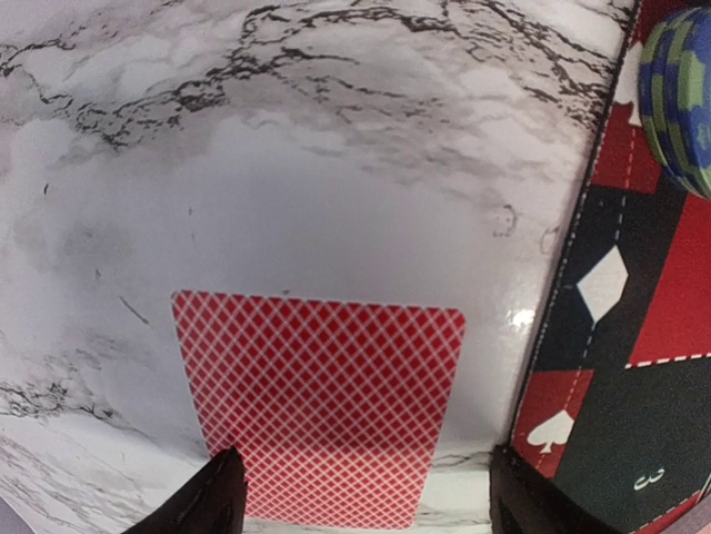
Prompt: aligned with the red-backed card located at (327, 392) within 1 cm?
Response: no

